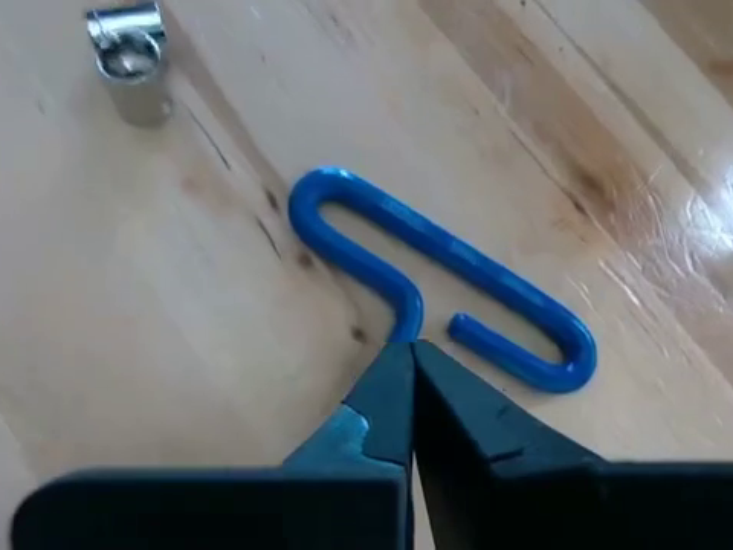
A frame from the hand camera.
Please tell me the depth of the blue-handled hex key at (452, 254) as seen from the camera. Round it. ~15cm
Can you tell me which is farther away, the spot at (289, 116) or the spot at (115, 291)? the spot at (289, 116)
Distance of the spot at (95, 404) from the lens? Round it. ~12cm
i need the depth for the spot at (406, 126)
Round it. ~16cm
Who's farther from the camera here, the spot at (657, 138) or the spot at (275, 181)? the spot at (657, 138)
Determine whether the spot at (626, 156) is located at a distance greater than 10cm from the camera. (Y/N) Y
